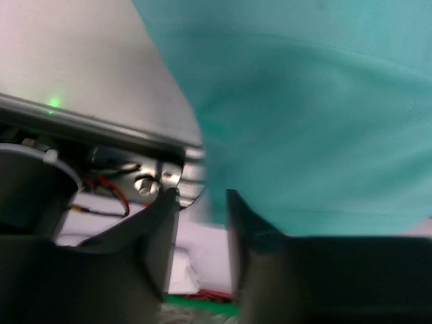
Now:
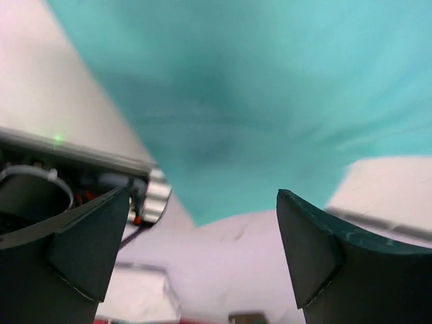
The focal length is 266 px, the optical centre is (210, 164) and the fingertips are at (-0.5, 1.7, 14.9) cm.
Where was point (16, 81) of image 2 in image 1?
out of view
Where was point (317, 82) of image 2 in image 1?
out of view
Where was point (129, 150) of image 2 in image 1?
[162, 125]
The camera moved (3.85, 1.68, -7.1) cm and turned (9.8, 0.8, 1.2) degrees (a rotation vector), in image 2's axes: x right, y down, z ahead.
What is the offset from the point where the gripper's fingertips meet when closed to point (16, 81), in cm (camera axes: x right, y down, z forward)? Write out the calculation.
Same point in image 1: out of view, so can't triangulate
Depth by eye: about 19.4 cm
Right of the camera: about -14.4 cm
Down from the camera: about -6.2 cm
Offset = (right, down, depth) - fingertips = (-14.4, -6.2, 19.4) - (-0.5, 1.7, 14.9) = (-13.9, -7.9, 4.5) cm
Between the fingers? no
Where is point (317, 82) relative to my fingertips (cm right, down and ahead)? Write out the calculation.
Same point in image 1: out of view, so can't triangulate
Depth by eye: about 18.1 cm
Right of the camera = (x - centre x) * depth / focal length = (317 - 210) * 18.1 / 266 = 7.3 cm
Down from the camera = (y - centre y) * depth / focal length = (82 - 164) * 18.1 / 266 = -5.6 cm
Offset = (right, down, depth) - fingertips = (7.3, -5.6, 18.1) - (-0.5, 1.7, 14.9) = (7.8, -7.3, 3.2) cm
Between the fingers? no
